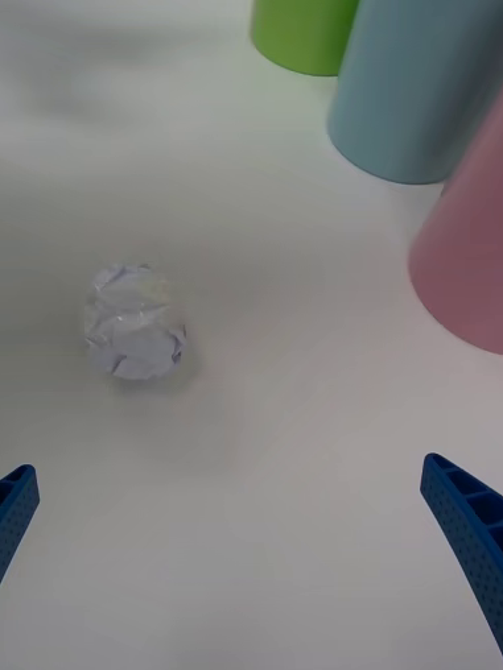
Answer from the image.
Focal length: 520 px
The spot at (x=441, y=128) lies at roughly 0.462 meters from the camera.
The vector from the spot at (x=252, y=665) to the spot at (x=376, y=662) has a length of 0.074 meters.
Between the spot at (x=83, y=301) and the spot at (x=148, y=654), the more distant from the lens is the spot at (x=83, y=301).
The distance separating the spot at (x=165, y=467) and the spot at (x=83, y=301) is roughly 0.147 meters.
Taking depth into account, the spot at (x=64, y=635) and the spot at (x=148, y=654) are 0.049 meters apart.
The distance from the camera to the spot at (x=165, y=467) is 0.346 meters.
